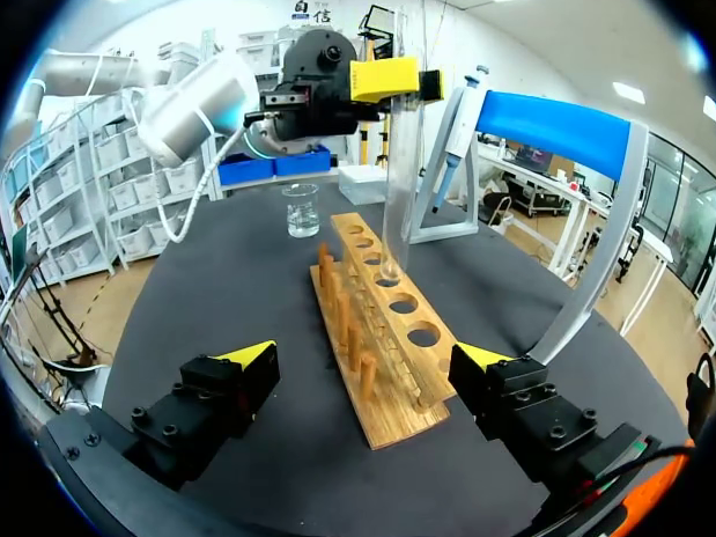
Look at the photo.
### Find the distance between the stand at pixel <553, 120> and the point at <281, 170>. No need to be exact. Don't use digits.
One hundred seventy-two centimetres

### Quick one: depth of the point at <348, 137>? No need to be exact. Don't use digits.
Two hundred seven centimetres

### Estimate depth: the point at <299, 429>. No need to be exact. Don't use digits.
Seventeen centimetres

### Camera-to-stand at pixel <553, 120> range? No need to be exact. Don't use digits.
Sixteen centimetres

